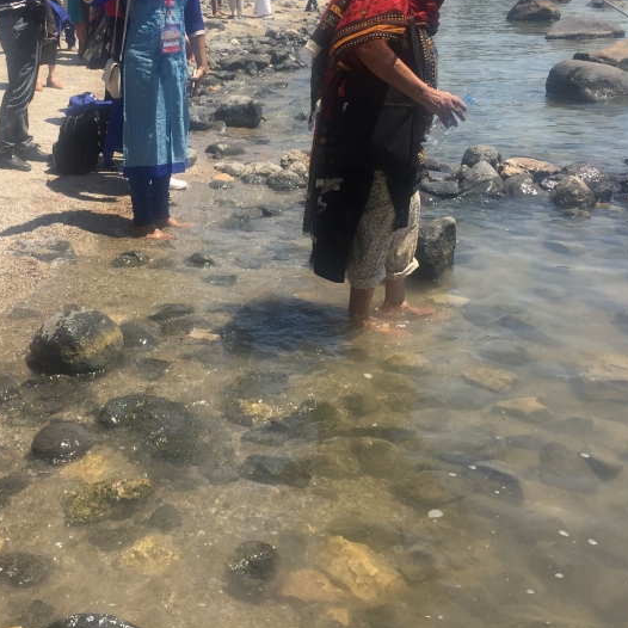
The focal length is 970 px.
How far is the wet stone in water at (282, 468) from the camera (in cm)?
337.1
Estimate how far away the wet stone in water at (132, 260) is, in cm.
547.3
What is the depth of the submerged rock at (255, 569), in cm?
284.0
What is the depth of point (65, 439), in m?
3.434
